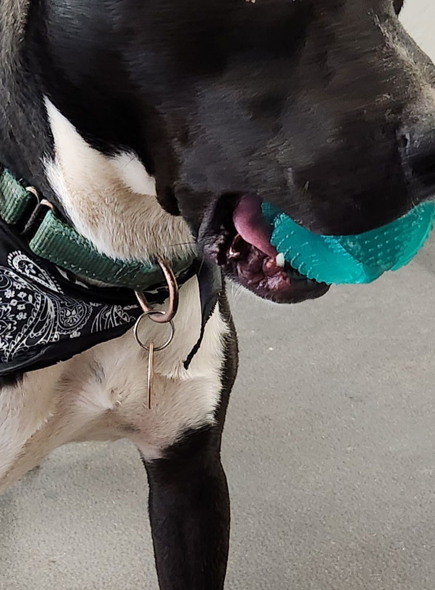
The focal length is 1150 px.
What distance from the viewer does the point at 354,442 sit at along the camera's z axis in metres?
2.06

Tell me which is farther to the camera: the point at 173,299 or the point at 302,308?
the point at 302,308

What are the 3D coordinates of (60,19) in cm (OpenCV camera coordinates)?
(-13, -22, 91)

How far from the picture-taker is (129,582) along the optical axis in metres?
1.74

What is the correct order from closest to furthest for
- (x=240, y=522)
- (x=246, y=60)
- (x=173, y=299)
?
(x=246, y=60), (x=173, y=299), (x=240, y=522)

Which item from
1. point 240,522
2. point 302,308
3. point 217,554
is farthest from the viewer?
point 302,308

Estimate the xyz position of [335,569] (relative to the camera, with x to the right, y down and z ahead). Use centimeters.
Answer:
(18, 42, 176)

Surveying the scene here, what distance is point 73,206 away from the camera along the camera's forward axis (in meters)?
1.03

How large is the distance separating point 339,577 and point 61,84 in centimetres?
105

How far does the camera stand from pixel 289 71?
0.87m

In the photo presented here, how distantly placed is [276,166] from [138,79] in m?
0.13

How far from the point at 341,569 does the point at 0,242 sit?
0.92 metres

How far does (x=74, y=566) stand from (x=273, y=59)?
43.8 inches

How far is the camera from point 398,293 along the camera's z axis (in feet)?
8.46

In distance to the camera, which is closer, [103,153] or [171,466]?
[103,153]

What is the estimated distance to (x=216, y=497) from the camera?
1.31m

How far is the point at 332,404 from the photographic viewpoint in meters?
2.18

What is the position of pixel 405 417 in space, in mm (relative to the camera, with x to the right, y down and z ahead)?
(345, 226, 2134)

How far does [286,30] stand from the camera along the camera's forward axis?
2.83 ft

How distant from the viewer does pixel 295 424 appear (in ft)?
6.92

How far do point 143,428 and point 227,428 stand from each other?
890 millimetres

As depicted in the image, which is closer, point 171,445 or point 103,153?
point 103,153

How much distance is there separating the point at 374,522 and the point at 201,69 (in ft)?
3.80
